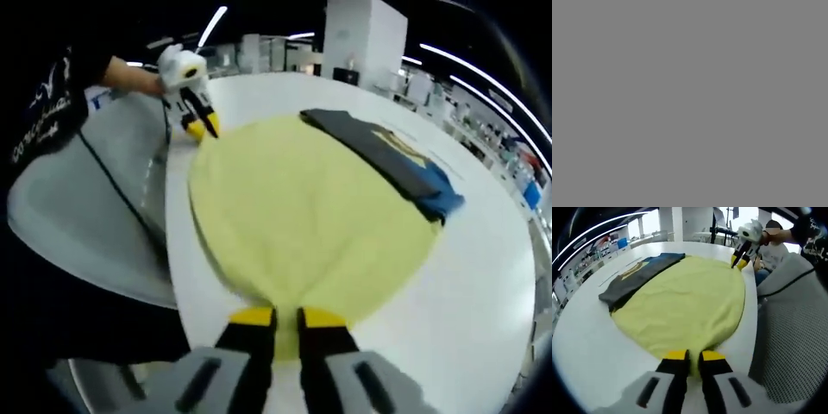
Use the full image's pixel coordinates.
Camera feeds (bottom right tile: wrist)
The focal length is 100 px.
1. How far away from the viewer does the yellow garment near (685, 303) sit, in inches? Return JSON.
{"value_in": 7.2}
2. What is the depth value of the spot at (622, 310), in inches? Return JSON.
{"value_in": 7.0}
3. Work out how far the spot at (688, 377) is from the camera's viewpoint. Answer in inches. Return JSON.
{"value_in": 3.9}
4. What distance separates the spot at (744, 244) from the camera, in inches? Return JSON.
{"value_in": 9.5}
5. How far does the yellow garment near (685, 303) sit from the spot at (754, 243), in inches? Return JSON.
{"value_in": 12.5}
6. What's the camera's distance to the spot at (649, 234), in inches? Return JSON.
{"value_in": 133.4}
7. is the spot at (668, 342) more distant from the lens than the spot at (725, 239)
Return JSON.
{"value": false}
